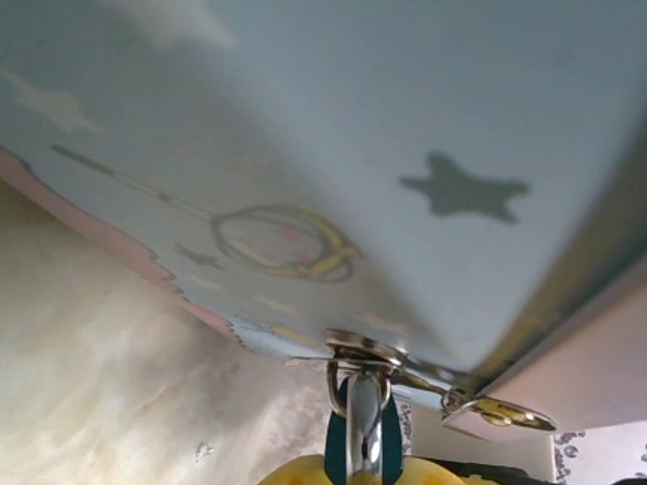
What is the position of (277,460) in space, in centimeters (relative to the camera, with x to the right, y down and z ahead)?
(-2.3, 11.1, 29.3)

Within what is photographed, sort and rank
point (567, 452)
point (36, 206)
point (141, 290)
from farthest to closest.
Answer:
point (567, 452) → point (141, 290) → point (36, 206)

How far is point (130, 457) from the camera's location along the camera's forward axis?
13.9cm

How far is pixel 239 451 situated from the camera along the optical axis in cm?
22.6

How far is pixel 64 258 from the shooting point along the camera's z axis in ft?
0.313

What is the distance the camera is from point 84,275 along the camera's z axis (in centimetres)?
10.2

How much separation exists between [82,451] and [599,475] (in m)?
0.652

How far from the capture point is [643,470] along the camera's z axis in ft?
1.997

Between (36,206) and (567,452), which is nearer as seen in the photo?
(36,206)

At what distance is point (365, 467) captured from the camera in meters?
0.078

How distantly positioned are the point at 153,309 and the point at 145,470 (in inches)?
2.01

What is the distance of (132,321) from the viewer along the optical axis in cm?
12.1

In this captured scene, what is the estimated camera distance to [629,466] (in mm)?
613

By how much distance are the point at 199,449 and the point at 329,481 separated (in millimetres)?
111

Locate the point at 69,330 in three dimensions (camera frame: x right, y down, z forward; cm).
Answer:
(-4.4, 1.5, 10.2)

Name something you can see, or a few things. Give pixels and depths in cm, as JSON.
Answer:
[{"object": "padlock", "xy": [363, 435], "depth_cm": 8.1}]

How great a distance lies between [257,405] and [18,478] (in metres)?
0.130
